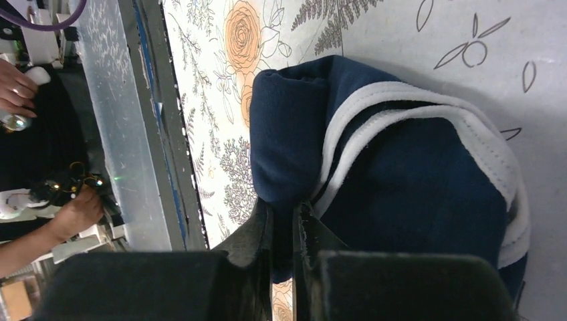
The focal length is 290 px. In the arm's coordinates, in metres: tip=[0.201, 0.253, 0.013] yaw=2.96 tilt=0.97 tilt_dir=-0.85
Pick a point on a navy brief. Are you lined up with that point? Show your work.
Navy brief: at (401, 200)
Where the gripper would land if lowered vertically: (302, 192)
Error right in the image ≈ 0.059 m
Error up in the image ≈ 0.020 m (measured parallel to the ground, though from here the point appears below the landing spot)
Image right, in the arm's axes = (cos(yaw), sin(yaw)) = (cos(2.96), sin(2.96)) = (-0.984, 0.181)
Image up, in the arm's axes = (-sin(yaw), cos(yaw)) = (-0.181, -0.984)
Move = error right * image right + error up * image up = 0.059 * (-0.984, 0.181) + 0.020 * (-0.181, -0.984) = (-0.062, -0.009) m
Target = tip + move = (0.201, 0.253) + (-0.062, -0.009) = (0.139, 0.244) m
Length of the move = sqrt((-0.062)^2 + (-0.009)^2) = 0.063 m
Lined up (within 0.02 m)? 0.063 >= 0.02, so no
